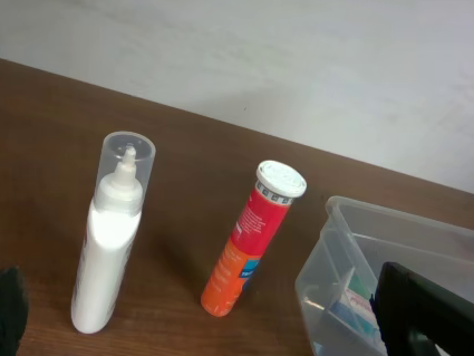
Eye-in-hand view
> Someone who gets it wrong says the white bottle at <129, 150> is on which side of the gripper in the camera view, right or left?
Right
> If the photo were flipped vertically, which side would the white bottle at <129, 150> be on, left or right?
Left
> If you swept your gaze across the photo from one side edge to the other, which edge, left or right, should you start from to reach the container at <373, 234> as late as possible?
Left
